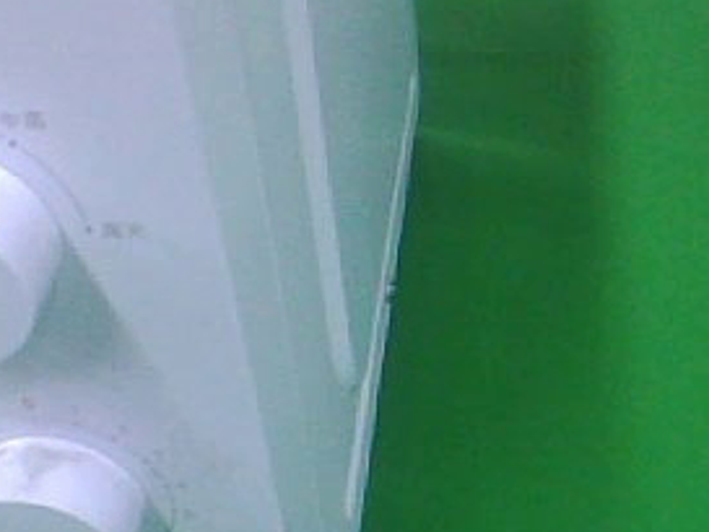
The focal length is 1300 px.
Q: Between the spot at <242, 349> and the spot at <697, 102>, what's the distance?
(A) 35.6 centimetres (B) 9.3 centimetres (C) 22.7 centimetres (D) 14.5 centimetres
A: (A)
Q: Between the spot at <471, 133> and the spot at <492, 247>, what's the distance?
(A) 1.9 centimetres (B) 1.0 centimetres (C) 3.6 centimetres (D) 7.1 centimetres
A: (D)
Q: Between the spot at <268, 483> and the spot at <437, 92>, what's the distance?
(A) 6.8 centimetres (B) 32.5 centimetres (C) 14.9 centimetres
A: (B)
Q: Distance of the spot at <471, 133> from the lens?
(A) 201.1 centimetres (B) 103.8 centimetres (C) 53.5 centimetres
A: (C)
